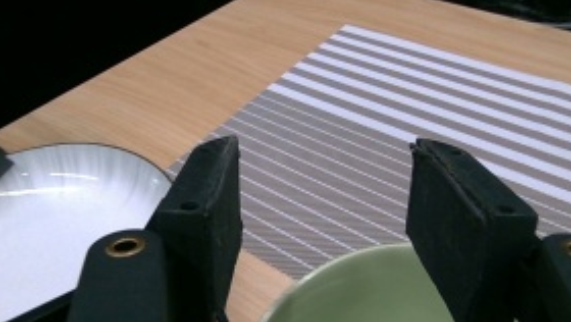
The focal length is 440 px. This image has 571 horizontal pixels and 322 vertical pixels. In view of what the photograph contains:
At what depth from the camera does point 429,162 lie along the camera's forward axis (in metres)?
0.094

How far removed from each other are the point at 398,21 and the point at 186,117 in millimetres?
270

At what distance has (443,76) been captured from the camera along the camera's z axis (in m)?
0.415

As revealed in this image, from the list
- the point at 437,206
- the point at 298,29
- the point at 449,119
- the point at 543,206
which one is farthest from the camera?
the point at 298,29

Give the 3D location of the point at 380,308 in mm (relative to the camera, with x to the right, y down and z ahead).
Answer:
(37, 57, 171)

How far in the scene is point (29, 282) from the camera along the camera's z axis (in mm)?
254

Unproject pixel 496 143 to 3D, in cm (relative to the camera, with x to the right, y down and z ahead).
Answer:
(16.5, -1.4, 34.3)

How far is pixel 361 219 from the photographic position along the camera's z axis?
0.968ft

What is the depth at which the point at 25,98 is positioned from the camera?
1023mm

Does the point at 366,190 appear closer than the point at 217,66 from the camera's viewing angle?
Yes

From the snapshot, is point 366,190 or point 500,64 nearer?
point 366,190

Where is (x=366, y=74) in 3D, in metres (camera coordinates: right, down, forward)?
(0.077, -0.083, 0.422)

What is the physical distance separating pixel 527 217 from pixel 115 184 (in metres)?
0.262

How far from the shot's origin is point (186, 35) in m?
0.495

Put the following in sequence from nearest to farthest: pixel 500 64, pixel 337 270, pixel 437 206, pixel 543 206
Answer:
pixel 437 206, pixel 337 270, pixel 543 206, pixel 500 64

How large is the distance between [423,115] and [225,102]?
0.173 m

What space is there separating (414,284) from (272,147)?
0.203 meters

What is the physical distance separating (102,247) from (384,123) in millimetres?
322

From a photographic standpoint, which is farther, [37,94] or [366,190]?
[37,94]

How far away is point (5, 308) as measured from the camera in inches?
9.54

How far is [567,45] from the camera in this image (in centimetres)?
44.8

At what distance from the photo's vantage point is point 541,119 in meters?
0.363

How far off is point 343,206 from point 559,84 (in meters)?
0.252
